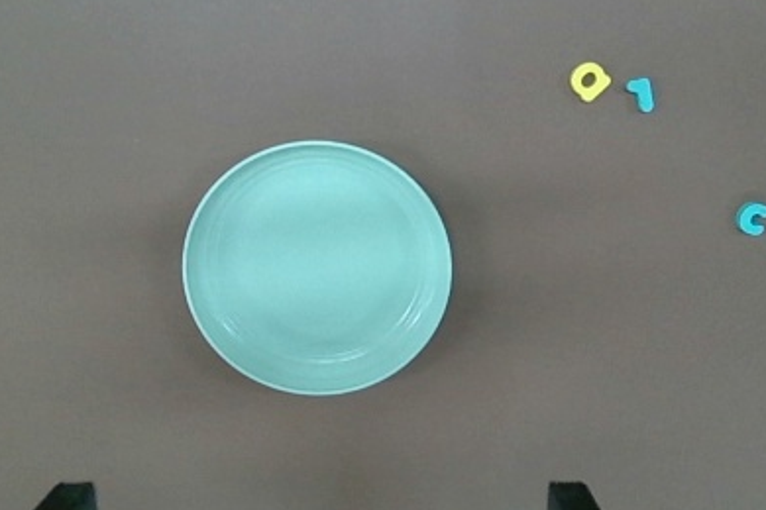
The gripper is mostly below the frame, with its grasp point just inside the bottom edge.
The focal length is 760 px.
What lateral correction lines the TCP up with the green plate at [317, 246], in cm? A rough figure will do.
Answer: From here, 3cm to the left.
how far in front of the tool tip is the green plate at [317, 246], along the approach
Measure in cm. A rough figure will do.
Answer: Still 41cm.
